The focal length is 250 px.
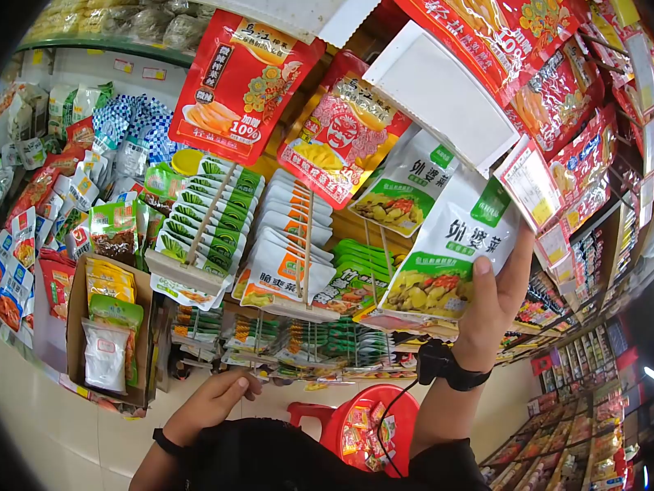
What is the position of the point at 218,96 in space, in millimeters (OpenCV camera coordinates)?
(-110, -147, 201)

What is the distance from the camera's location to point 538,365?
4.739 metres

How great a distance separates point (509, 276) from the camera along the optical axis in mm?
197

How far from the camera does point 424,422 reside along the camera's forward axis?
0.290 m

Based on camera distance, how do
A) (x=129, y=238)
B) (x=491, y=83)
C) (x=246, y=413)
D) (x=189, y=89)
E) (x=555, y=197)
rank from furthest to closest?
1. (x=246, y=413)
2. (x=129, y=238)
3. (x=189, y=89)
4. (x=555, y=197)
5. (x=491, y=83)

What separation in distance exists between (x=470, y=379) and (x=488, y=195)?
0.222 meters

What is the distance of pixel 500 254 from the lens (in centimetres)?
20.3

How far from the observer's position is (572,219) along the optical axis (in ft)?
1.030

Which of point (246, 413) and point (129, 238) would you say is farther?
point (246, 413)

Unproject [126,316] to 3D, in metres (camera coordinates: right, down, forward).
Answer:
(-0.412, 0.142, 0.375)

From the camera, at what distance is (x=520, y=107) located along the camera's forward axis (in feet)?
0.498

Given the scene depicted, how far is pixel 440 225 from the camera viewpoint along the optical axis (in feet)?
0.611

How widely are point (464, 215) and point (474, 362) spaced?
0.587ft

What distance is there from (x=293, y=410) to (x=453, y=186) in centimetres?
145.1

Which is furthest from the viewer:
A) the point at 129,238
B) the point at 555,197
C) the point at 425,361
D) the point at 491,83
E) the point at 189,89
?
the point at 129,238

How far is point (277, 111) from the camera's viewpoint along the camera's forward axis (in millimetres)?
229

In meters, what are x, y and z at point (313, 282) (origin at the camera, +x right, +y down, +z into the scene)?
(-0.020, 0.054, 0.363)

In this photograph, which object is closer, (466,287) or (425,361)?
(466,287)

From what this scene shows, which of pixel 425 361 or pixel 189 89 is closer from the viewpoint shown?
pixel 189 89

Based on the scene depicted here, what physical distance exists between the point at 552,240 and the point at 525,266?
0.056m

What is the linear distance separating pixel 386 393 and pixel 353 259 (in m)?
1.016

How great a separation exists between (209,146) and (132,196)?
42.9cm

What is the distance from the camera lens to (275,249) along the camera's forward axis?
0.333 m
